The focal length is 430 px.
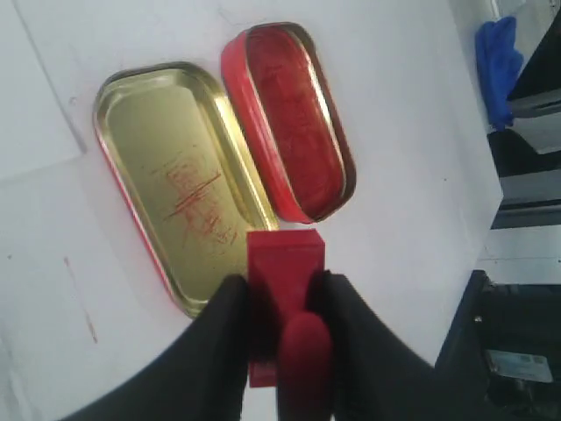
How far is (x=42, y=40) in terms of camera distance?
0.635ft

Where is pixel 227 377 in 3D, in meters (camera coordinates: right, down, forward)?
(-0.010, 0.036, 0.083)

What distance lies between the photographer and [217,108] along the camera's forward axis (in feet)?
0.841

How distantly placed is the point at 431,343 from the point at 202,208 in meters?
0.306

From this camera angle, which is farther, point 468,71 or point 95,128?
point 468,71

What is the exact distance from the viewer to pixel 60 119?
19.3 centimetres

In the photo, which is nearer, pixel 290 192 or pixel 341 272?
pixel 290 192

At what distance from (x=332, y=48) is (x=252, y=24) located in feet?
0.341

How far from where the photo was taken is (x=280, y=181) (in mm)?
270

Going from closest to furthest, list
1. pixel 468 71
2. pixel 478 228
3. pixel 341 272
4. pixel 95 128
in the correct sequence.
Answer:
pixel 95 128, pixel 341 272, pixel 478 228, pixel 468 71

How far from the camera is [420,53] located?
0.550 m

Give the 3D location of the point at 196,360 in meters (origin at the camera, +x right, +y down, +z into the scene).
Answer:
(-0.014, 0.029, 0.075)

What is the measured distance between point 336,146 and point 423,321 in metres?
0.210

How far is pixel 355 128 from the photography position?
391 mm

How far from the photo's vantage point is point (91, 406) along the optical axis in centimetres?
6.2

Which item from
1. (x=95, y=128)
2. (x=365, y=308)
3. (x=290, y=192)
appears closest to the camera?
(x=365, y=308)

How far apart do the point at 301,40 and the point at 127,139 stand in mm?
162

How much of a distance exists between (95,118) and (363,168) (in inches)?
9.70

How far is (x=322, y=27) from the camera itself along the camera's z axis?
379mm

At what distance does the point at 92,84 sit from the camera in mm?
207

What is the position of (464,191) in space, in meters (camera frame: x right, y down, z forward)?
(0.249, 0.001, 0.584)

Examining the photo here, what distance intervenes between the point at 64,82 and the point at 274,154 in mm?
119
